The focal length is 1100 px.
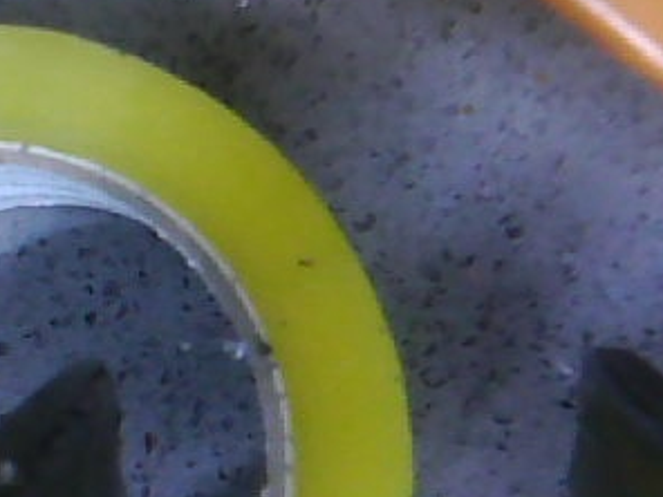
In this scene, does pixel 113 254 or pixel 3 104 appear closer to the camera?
pixel 3 104

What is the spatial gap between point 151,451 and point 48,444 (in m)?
0.091

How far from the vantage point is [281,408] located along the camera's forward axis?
0.135 meters

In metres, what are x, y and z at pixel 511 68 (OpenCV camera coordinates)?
(0.031, -0.031, 0.186)

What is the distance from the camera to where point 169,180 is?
135 mm

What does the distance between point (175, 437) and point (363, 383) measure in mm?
56

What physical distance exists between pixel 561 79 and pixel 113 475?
0.109 m

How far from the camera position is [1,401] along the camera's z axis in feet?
0.595

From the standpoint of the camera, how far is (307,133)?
18.4cm

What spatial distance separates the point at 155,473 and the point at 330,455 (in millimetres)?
55

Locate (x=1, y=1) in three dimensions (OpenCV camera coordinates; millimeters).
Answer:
(-56, -42, 184)

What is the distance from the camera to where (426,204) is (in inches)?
7.26

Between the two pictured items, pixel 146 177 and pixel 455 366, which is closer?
pixel 146 177

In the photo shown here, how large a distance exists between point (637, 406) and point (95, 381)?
0.166 feet

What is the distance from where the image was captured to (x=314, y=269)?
0.447 feet

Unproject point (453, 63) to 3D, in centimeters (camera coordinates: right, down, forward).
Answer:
(2.1, -3.1, 18.6)

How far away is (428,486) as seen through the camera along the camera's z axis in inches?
7.17

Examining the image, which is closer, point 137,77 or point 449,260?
point 137,77

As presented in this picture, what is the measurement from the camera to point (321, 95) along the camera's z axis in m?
0.185

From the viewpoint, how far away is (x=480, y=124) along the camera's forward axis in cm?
18.5

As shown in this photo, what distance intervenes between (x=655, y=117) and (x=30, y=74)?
4.13 inches
